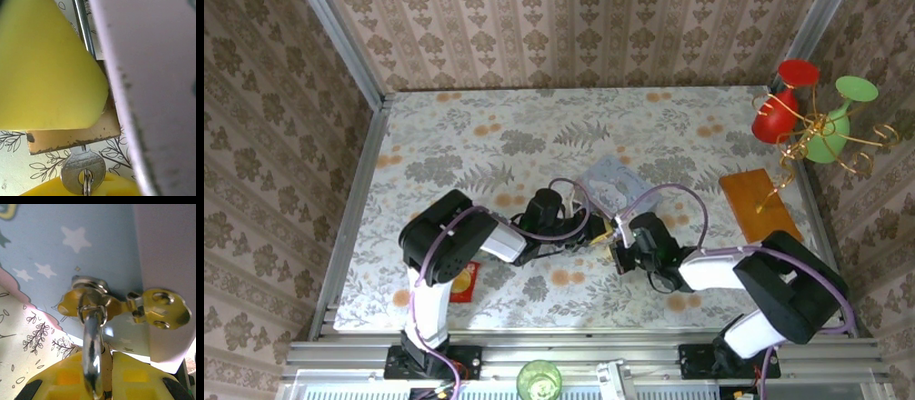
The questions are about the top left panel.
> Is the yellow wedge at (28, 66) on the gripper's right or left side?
Left.
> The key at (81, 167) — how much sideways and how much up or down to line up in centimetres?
Left: 0.2 centimetres and up: 1.8 centimetres.
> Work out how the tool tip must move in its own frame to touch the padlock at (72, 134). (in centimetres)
Left: 0.5 centimetres, up: 3.5 centimetres and back: 1.6 centimetres.
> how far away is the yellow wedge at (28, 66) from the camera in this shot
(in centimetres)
4.3 centimetres.
